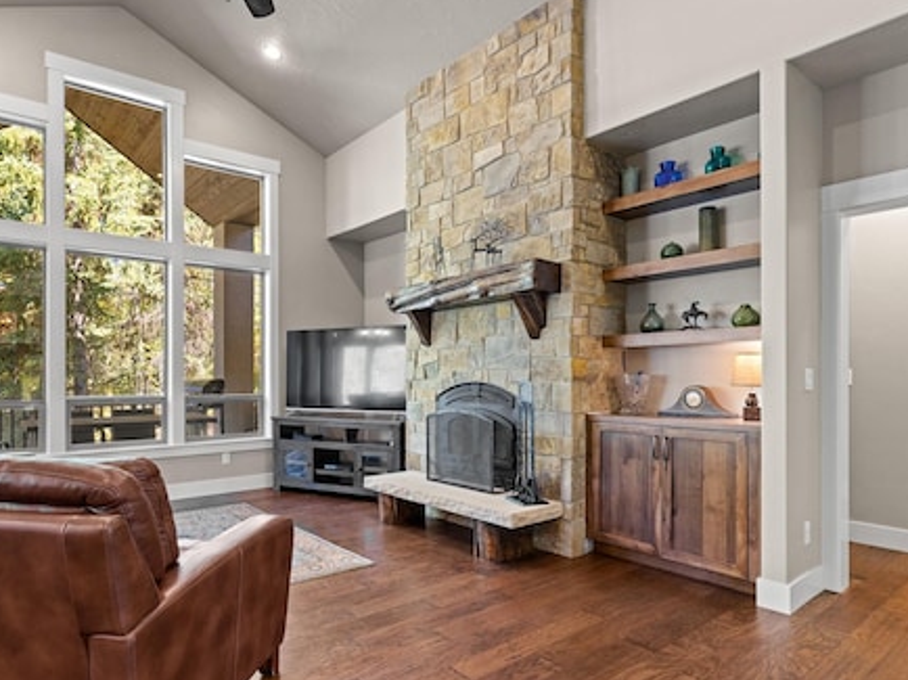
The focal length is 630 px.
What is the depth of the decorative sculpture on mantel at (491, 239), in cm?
462.1
